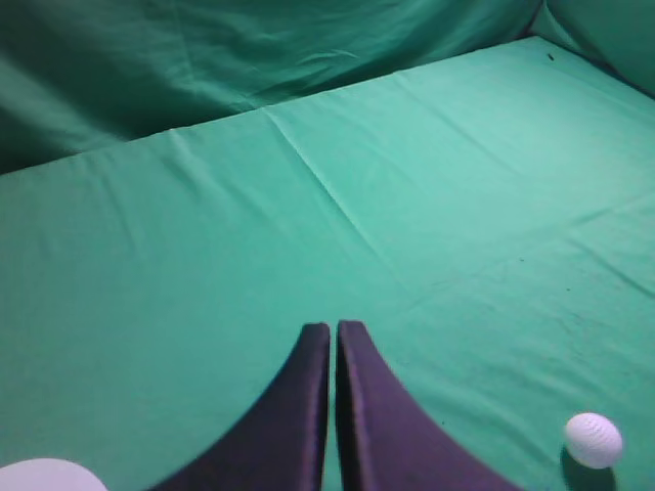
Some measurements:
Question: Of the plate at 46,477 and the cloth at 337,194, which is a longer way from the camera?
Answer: I'd go with the cloth.

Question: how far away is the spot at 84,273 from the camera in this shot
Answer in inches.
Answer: The camera is 17.7 in from the spot at 84,273.

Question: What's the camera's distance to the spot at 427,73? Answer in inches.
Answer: Estimated at 26.2 in.

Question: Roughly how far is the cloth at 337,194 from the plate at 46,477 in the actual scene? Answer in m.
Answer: Straight line: 0.339 m.

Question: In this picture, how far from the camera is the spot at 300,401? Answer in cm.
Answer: Depth: 8.2 cm.

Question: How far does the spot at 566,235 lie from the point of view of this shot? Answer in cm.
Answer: Somewhere near 51.4 cm.

